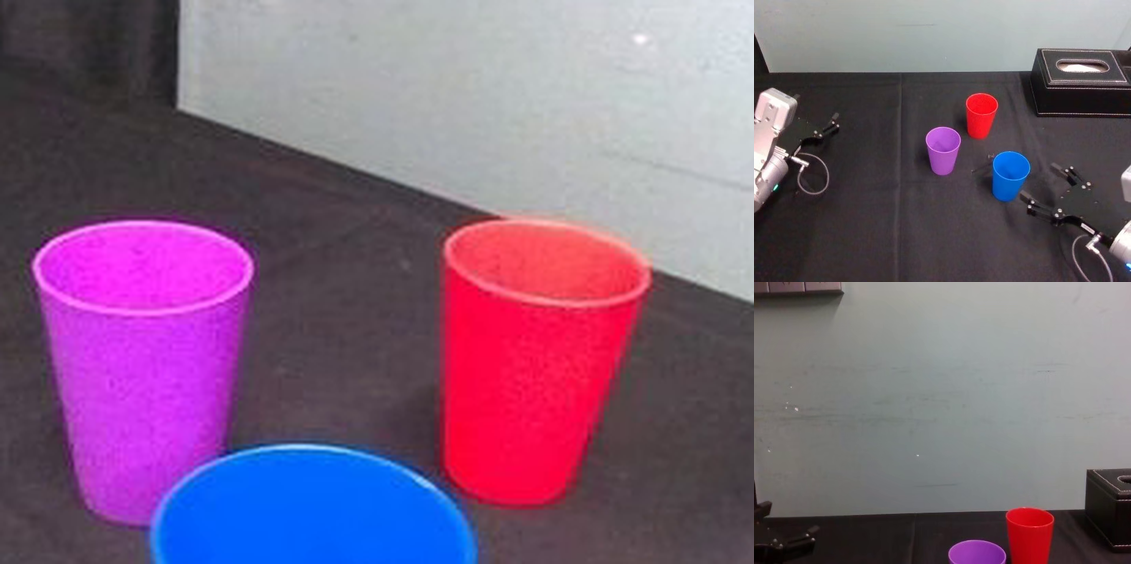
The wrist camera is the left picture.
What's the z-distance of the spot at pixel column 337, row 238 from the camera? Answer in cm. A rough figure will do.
~55 centimeters

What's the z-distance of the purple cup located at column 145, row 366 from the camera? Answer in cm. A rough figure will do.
~30 centimeters

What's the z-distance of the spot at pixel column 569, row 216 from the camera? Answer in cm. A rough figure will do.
~90 centimeters

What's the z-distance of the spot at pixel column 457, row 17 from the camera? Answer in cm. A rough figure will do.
~90 centimeters

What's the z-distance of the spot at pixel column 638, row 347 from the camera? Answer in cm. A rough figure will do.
~48 centimeters

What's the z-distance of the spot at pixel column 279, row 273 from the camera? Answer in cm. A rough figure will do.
~51 centimeters

